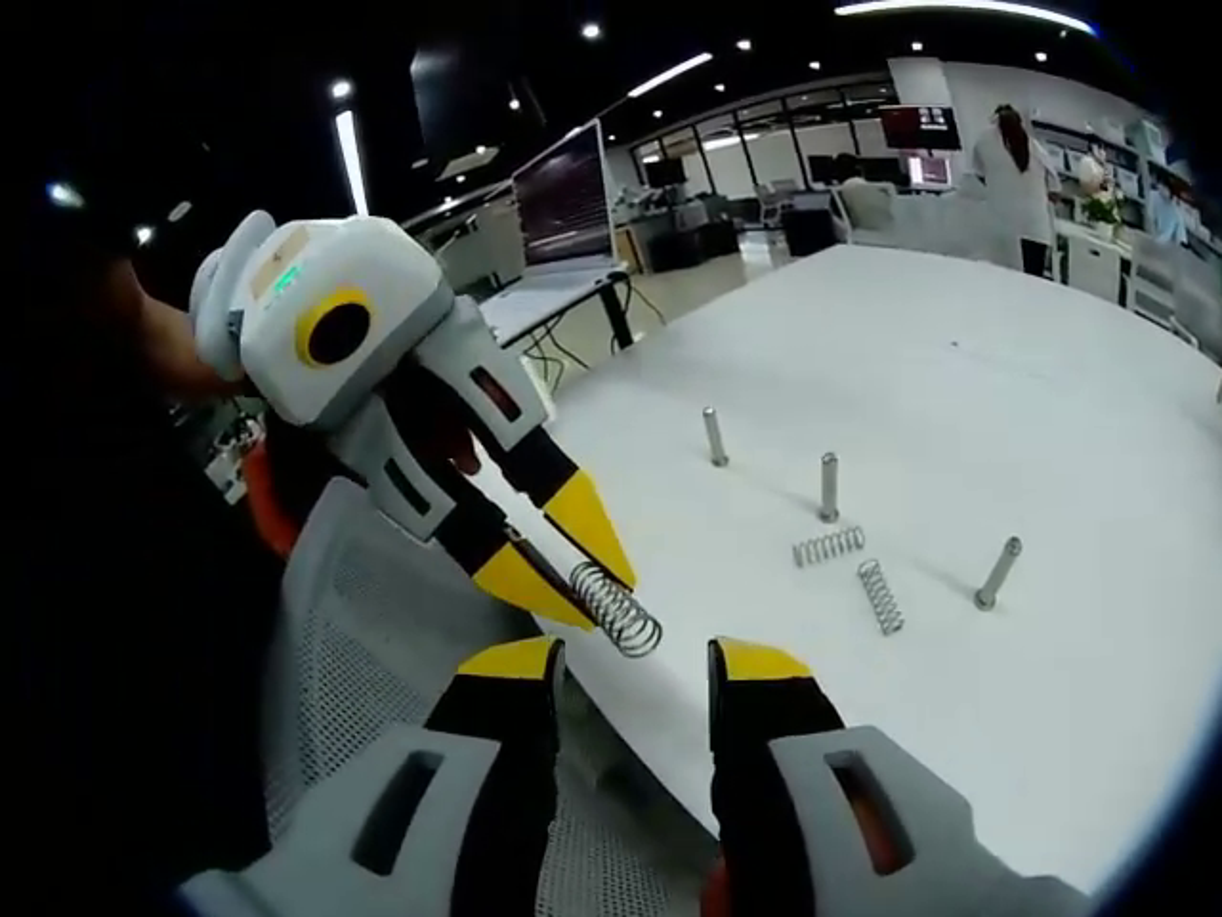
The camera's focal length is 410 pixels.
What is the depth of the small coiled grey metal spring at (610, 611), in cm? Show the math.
Physical span: about 1.7 cm
Endpoints: (597, 624), (631, 593)
Span in pixels = sqrt((631 - 597)^2 + (624 - 593)^2) = 46 px
Depth = focal length * physical span / span in pixels = 410 * 1.7 / 46 = 15.2 cm
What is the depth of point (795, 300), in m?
0.66
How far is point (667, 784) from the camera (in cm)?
17.2
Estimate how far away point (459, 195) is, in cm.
472.9
